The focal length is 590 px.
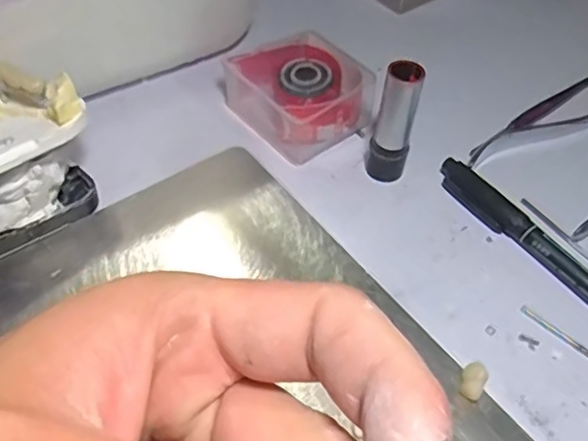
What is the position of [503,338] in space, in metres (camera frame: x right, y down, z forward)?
(0.084, 0.047, 0.235)

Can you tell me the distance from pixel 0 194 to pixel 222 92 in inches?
5.12

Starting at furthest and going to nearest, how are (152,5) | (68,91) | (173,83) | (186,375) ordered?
(173,83), (152,5), (68,91), (186,375)

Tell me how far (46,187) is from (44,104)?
34 mm

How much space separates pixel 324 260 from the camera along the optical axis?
0.250 meters

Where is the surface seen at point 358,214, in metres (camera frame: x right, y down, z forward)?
(0.030, -0.003, 0.277)

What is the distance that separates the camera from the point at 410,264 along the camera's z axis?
0.845 ft

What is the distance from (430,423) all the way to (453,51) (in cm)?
35.6

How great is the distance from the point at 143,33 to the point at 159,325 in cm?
21.7

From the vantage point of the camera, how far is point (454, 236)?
267mm

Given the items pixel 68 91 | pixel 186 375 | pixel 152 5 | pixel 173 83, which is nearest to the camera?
pixel 186 375

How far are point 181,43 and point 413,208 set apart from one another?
0.505 feet

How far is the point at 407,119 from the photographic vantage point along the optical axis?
0.263 metres

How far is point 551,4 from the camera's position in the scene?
0.409 metres

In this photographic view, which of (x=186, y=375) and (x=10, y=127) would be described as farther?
(x=10, y=127)

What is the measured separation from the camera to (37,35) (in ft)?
0.864

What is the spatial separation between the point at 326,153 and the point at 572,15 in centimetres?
23.2

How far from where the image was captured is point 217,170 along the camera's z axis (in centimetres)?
29.0

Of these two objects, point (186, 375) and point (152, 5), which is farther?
point (152, 5)

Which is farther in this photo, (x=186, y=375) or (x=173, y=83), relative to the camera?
(x=173, y=83)

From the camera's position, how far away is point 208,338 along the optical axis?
4.75 inches

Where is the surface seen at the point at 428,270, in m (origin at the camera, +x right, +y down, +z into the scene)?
(0.058, 0.022, 0.256)

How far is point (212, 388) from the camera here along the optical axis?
0.123 meters
